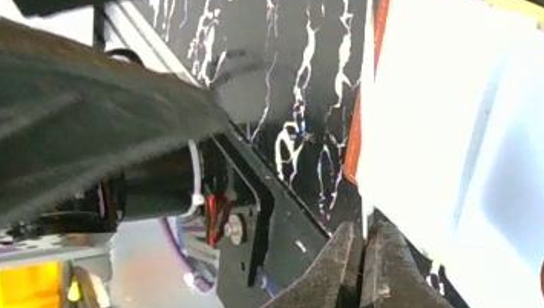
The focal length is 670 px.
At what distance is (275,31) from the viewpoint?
0.374 metres

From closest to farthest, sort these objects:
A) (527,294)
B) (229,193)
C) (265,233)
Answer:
1. (527,294)
2. (265,233)
3. (229,193)

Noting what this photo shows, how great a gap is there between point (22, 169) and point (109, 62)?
3.8cm

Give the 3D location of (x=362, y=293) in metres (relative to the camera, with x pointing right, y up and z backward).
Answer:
(0.014, -0.021, -0.099)

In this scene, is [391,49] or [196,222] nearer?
[391,49]

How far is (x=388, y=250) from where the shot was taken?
11.8 centimetres

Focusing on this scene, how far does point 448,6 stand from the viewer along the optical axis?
227mm

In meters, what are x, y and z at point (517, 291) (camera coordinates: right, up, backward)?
(0.076, -0.043, -0.198)

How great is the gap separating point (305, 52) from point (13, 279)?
29.78 inches

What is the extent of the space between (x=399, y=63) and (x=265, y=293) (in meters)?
0.200

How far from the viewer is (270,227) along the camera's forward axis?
0.405 m

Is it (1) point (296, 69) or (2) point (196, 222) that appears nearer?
(1) point (296, 69)

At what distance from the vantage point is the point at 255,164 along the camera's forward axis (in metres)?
0.415

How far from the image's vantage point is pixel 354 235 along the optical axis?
132mm

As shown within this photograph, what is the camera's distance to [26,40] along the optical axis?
16.3 centimetres

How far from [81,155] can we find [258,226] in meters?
0.230

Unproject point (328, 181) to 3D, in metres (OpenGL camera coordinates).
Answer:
(0.029, -0.014, -0.332)

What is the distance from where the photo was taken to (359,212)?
12.12 inches

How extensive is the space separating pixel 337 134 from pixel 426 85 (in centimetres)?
8.6

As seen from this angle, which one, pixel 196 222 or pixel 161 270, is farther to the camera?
pixel 161 270

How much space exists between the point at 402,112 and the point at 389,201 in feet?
0.123

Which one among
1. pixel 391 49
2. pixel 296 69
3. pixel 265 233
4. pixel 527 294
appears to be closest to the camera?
pixel 527 294

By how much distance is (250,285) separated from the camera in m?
0.428
